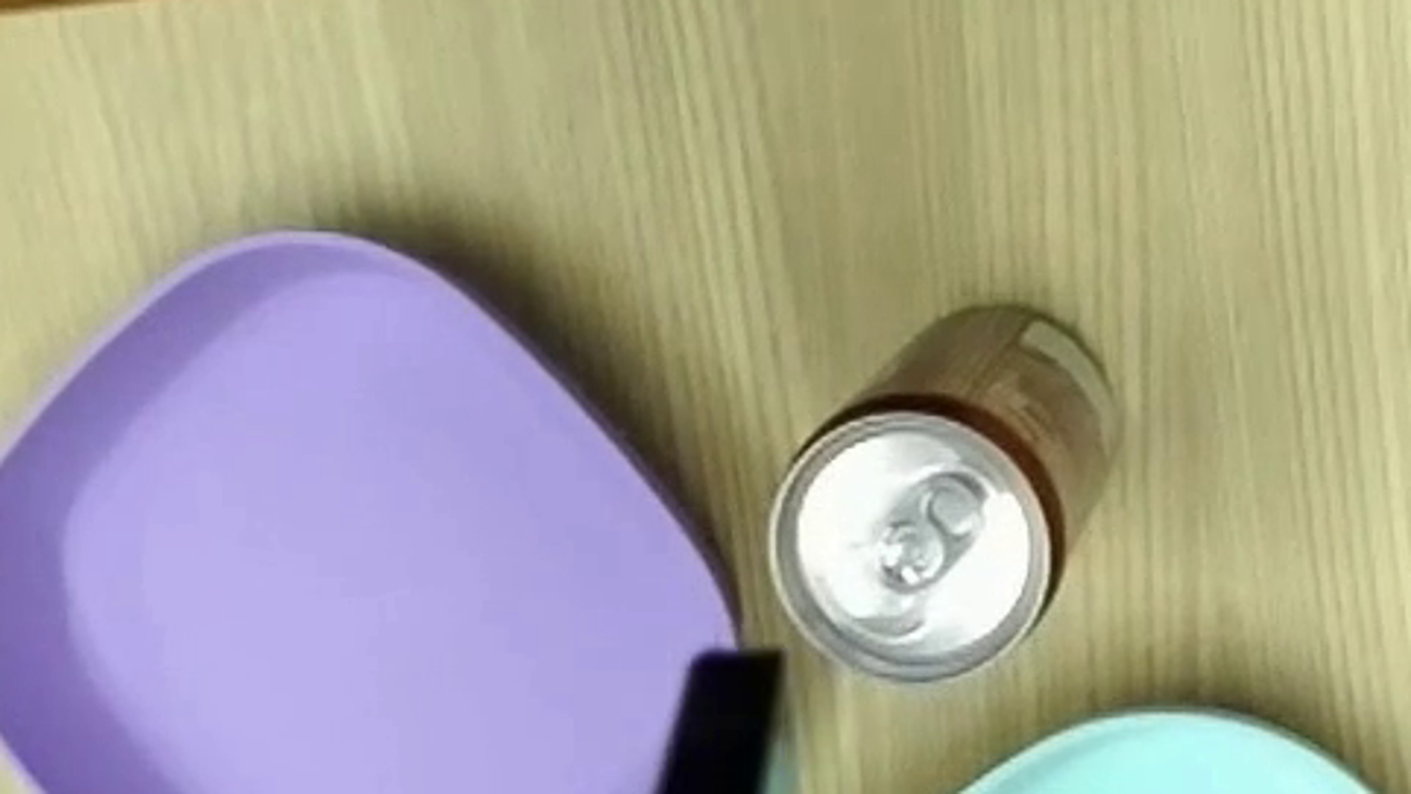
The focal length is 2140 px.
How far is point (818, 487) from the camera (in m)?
0.41
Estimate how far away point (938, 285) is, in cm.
49.7
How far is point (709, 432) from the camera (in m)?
0.52
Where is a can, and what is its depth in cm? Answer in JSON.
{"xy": [929, 511], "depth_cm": 40.2}
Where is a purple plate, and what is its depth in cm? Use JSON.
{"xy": [329, 575], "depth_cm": 54.2}
